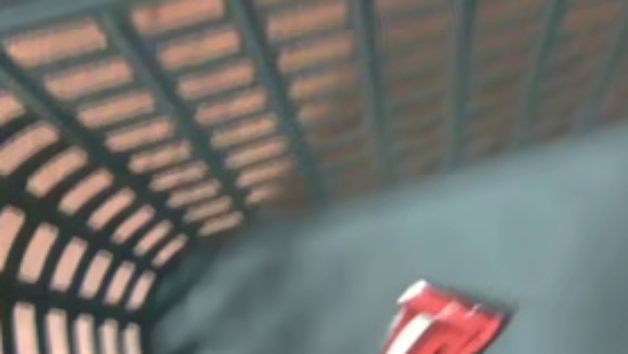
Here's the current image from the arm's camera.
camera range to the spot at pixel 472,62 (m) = 0.291
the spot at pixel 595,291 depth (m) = 0.380
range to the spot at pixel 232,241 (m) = 0.407
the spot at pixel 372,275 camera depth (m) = 0.398
